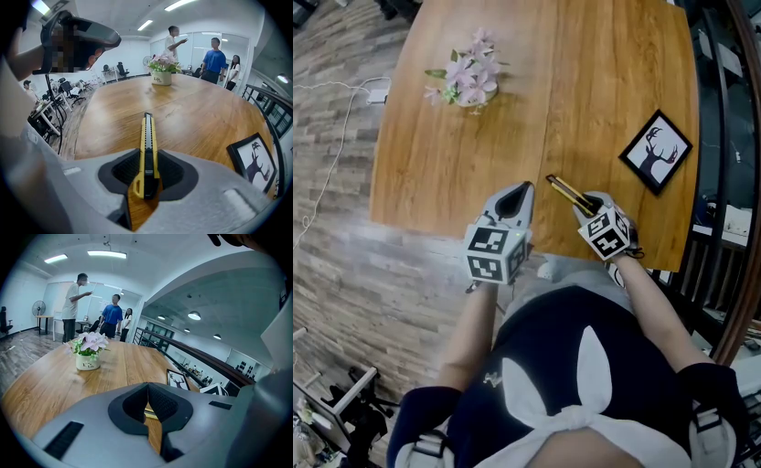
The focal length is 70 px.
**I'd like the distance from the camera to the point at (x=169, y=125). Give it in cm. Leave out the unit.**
15.5

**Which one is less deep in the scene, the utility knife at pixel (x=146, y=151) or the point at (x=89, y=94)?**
utility knife at pixel (x=146, y=151)

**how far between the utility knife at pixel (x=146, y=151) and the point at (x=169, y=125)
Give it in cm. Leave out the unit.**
7.9

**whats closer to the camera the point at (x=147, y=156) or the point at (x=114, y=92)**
point at (x=147, y=156)

